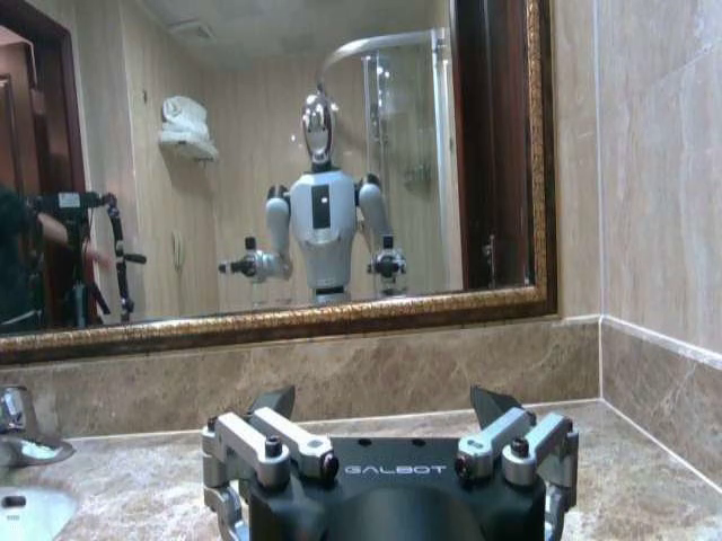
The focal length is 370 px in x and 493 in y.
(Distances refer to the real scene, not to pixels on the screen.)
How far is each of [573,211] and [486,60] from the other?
1133 mm

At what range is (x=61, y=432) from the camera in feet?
2.54

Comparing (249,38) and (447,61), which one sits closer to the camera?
(447,61)

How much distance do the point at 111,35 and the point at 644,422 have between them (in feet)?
9.04

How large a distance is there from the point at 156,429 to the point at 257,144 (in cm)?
257.5

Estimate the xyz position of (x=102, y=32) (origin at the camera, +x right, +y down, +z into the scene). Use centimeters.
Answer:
(-151.4, -107.6, 212.6)

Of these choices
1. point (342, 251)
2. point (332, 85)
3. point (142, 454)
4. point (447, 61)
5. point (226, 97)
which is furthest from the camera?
point (226, 97)

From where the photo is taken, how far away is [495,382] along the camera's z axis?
714mm

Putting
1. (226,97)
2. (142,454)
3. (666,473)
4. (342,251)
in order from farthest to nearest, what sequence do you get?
(226,97) → (342,251) → (142,454) → (666,473)

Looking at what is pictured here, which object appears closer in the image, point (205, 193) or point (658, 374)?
point (658, 374)

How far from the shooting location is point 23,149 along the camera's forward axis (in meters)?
1.99

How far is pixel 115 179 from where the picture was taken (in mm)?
2098

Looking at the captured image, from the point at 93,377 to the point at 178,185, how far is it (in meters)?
2.09

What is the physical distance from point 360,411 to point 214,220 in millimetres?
2711

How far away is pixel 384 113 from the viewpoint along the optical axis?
2.44 m

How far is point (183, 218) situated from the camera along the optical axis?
263.6cm

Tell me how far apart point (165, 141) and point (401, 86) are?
1.59m

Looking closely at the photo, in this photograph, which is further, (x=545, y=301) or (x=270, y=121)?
(x=270, y=121)

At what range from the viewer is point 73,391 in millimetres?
772

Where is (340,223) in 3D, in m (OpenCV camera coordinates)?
(-0.093, -0.170, 1.525)

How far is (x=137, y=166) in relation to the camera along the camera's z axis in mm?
2182

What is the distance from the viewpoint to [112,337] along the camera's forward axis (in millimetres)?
744

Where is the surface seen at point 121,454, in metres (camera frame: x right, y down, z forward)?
(-0.455, 0.250, 0.689)
